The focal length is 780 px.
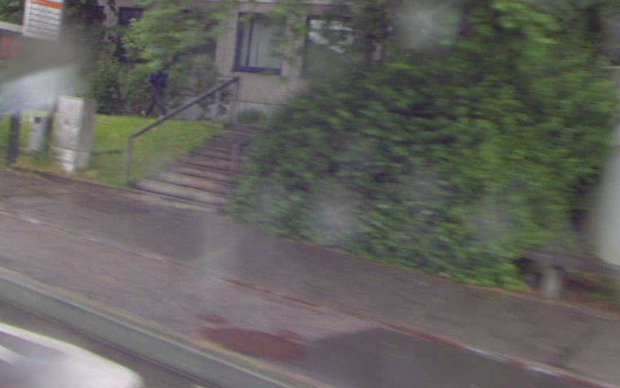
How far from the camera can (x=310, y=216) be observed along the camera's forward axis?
398 inches

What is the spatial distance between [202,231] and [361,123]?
2.37 metres

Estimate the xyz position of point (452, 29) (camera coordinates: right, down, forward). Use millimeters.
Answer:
(1576, -1773, 8764)

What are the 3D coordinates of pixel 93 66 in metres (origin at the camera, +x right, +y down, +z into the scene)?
(-6.21, -3.51, 21.58)

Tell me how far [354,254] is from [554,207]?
2.38 meters

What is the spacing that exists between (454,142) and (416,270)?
58.2 inches

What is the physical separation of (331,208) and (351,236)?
0.44m

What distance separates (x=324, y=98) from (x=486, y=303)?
3078 mm

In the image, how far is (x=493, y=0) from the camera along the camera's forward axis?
883 centimetres

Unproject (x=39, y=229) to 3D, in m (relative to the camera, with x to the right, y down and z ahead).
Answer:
(-2.94, 0.38, 8.24)

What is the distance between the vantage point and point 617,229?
9.86 m

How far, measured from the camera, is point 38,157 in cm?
1314

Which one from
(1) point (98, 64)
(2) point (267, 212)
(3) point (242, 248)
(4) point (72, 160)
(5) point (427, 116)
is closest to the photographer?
(3) point (242, 248)

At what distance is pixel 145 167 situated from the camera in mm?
12868

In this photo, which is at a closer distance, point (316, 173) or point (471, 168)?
point (471, 168)

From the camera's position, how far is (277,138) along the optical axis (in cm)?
1057

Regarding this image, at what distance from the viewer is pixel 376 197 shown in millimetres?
9781

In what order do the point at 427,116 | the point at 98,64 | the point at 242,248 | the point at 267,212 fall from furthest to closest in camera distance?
the point at 98,64 → the point at 267,212 → the point at 427,116 → the point at 242,248

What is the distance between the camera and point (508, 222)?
908cm

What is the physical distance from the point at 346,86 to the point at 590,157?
301 cm

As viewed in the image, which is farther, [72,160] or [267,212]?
[72,160]

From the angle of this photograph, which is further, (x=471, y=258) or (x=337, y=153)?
(x=337, y=153)

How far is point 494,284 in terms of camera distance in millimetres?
9061
